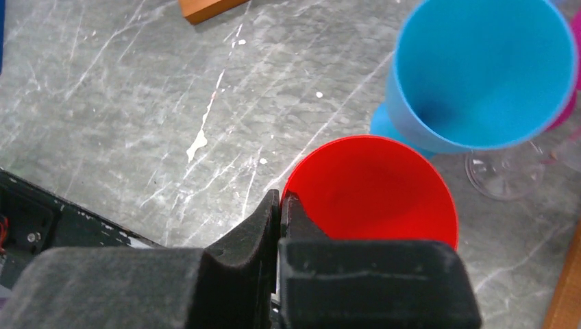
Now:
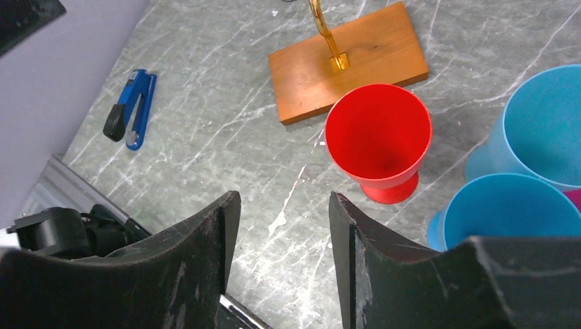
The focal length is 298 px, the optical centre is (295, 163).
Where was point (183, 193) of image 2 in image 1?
[72, 128]
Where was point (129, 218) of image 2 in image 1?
[1, 170]
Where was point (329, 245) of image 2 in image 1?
[262, 161]
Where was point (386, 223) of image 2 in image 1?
[324, 125]
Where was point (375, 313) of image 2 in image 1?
on the gripper
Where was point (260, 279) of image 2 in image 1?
[183, 214]
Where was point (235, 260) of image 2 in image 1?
[150, 197]
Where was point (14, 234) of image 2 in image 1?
out of view
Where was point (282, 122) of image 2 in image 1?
[189, 19]
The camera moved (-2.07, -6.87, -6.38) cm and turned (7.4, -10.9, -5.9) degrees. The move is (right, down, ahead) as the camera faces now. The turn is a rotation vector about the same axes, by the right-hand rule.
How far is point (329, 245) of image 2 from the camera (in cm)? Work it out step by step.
Match in image 1: (262, 161)
Lens distortion: small
Without the rotation = (262, 161) rotated by (-7.4, 10.9, 5.9) degrees = (317, 199)
Shift in y = 199 - 245 = -46 px
Pixels from centre = 199 - 163 = 36 px
Depth = (focal length * move down - pixels from centre * move ahead) / shift = (298 * (-6.87) - 36 * (-6.38)) / (-46) = (-2047.26 - (-229.68)) / (-46) = -1817.58 / (-46) = 39.5 cm
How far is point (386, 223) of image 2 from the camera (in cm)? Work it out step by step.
Match in image 1: (324, 125)
Lens distortion: small
Without the rotation = (324, 125) rotated by (-7.4, 10.9, 5.9) degrees = (384, 169)
Shift in y = 169 - 223 = -54 px
Pixels from centre = 169 - 163 = 6 px
Depth = (focal length * move down - pixels from centre * move ahead) / shift = (298 * (-6.87) - 6 * (-6.38)) / (-54) = (-2047.26 - (-38.28)) / (-54) = -2008.98 / (-54) = 37.2 cm
